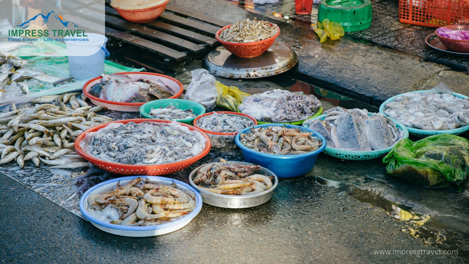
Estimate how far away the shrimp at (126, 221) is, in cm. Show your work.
Edge pixels: (110, 222), (144, 219)
True span ≈ 27.8 cm
Span in the image = sqrt((144 - 110)^2 + (222 - 219)^2) = 34 px
Focal length ≈ 420 px
Depth = focal length * true span / span in the image = 420 * 27.8 / 34 = 343.4 cm
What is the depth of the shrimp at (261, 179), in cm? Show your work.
Edge pixels: (248, 176), (271, 186)
True span ≈ 23.1 cm
Span in the image = sqrt((271 - 248)^2 + (186 - 176)^2) = 25 px
Depth = focal length * true span / span in the image = 420 * 23.1 / 25 = 388.1 cm
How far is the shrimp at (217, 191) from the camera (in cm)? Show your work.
Edge pixels: (201, 188), (240, 190)
True span ≈ 34.7 cm
Span in the image = sqrt((240 - 201)^2 + (190 - 188)^2) = 39 px
Depth = focal length * true span / span in the image = 420 * 34.7 / 39 = 373.7 cm
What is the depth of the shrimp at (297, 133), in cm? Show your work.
Edge pixels: (284, 133), (311, 133)
True span ≈ 28.3 cm
Span in the image = 311 - 284 = 27 px
Depth = focal length * true span / span in the image = 420 * 28.3 / 27 = 440.2 cm
